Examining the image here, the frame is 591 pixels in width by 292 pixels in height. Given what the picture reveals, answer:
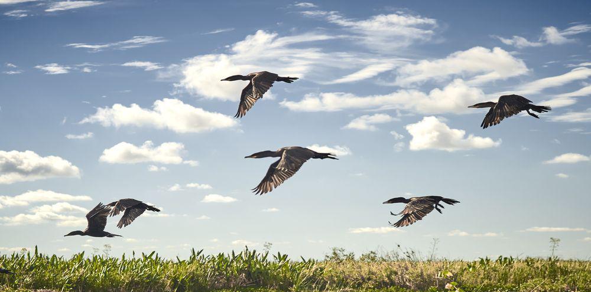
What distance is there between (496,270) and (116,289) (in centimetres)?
847

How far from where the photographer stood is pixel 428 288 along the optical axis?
11555 mm

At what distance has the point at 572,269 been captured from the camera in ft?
42.8

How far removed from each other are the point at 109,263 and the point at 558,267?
35.0 feet

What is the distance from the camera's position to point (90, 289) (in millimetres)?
10742

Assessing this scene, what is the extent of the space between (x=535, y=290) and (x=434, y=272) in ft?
6.87

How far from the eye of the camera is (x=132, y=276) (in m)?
10.8

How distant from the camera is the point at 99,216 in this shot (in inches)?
581

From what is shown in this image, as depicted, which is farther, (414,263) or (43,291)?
(414,263)

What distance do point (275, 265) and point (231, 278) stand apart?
1032mm

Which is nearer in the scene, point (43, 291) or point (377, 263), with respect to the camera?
point (43, 291)

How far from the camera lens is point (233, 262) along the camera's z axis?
12.0 m

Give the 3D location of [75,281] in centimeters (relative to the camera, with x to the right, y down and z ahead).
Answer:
(-446, 274, 1087)

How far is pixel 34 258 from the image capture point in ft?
41.8

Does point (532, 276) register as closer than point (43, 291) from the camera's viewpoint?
No

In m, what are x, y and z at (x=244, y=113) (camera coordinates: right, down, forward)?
(-1.17, -0.75, 12.30)

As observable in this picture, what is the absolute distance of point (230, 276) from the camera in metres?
11.5

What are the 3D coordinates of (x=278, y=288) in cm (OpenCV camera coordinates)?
(-35, 297, 1112)

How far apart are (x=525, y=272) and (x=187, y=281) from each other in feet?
25.3

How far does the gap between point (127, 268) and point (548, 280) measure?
9090 millimetres

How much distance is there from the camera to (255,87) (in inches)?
467
